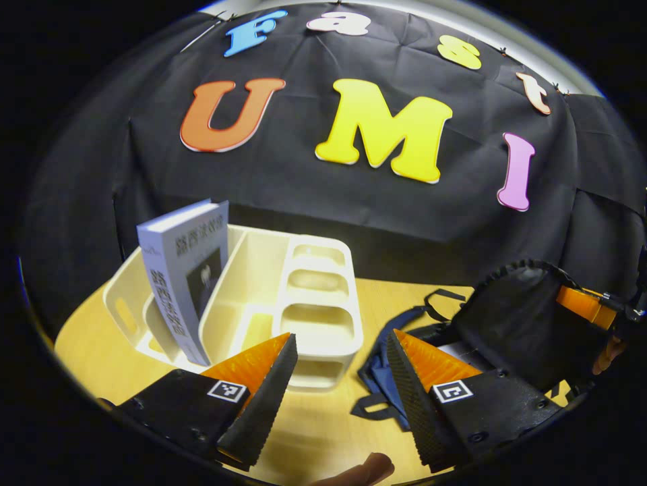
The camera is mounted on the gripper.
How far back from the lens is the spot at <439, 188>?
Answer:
20.6 inches.
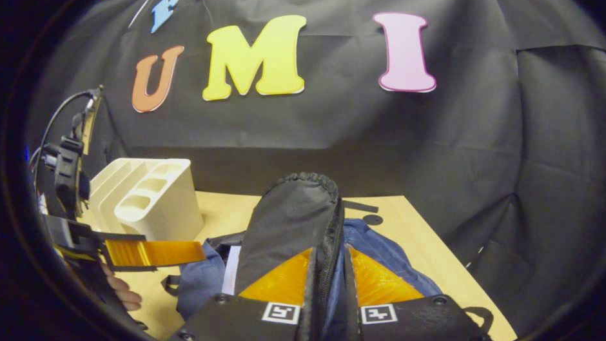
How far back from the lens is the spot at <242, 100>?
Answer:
24.9 inches.
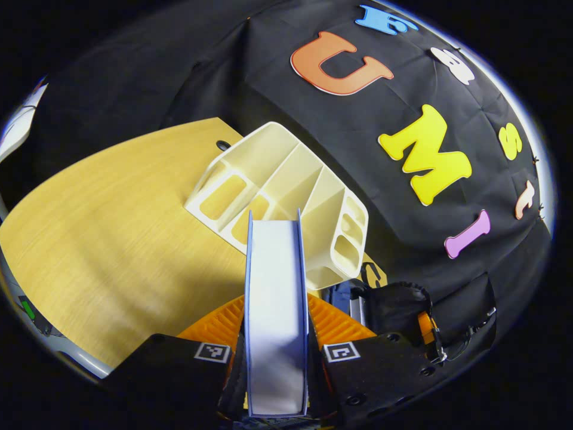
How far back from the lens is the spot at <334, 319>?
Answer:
3.7 inches.
